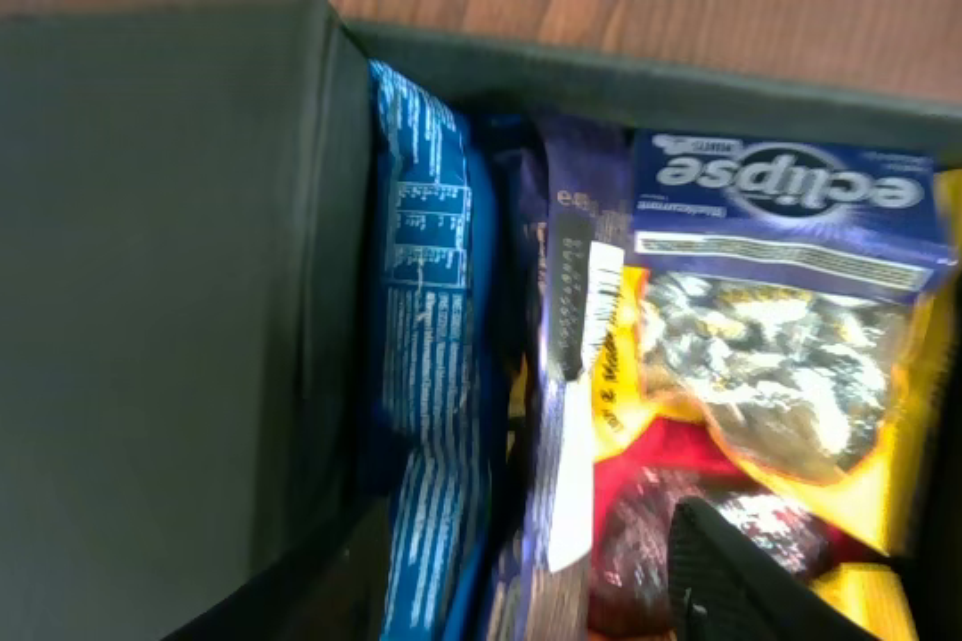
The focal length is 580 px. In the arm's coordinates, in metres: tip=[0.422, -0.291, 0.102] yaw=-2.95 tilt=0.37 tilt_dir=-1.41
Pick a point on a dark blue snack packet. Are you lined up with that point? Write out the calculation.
Dark blue snack packet: at (435, 373)
Going straight down, the gripper lands at: (518, 458)
Error right in the image ≈ -0.020 m
Error up in the image ≈ 0.017 m
Image right, in the arm's axes = (cos(yaw), sin(yaw)) = (cos(-2.95), sin(-2.95)) = (-0.982, -0.190)
Image up, in the arm's axes = (-sin(yaw), cos(yaw)) = (0.190, -0.982)
Move = error right × image right + error up × image up = -0.020 × (-0.982, -0.190) + 0.017 × (0.190, -0.982) = (0.023, -0.013) m
Goal = tip + move = (0.422, -0.291) + (0.023, -0.013) = (0.445, -0.304) m
Distance to move = √(0.023² + (-0.013)²) = 0.026 m
Lined up (within 0.02 m)? 0.026 ≥ 0.02, so no
